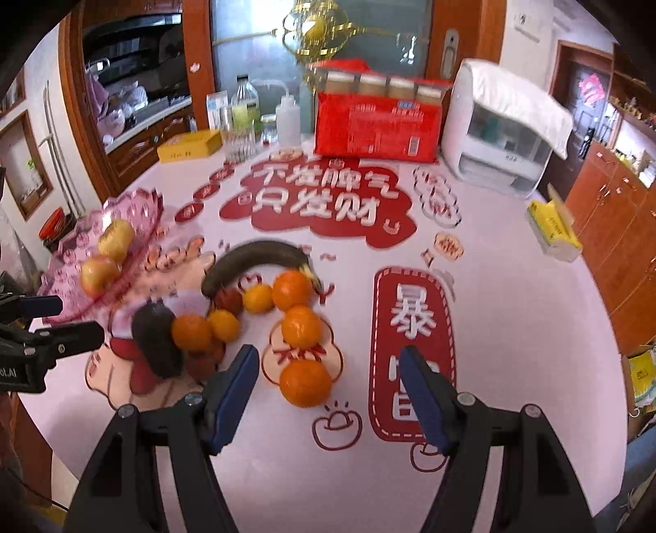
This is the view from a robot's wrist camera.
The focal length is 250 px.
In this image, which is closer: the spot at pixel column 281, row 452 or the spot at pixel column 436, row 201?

Should be the spot at pixel column 281, row 452.

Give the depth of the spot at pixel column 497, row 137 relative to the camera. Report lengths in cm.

The depth is 38.0 centimetres.

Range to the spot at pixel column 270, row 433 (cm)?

That's 19.3 centimetres.

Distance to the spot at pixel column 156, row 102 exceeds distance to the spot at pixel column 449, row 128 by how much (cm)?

Close to 58.6 centimetres.

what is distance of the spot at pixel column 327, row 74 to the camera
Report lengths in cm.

Estimated at 37.8 centimetres.

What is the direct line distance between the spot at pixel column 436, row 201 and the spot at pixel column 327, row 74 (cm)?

I'd say 34.3 centimetres.

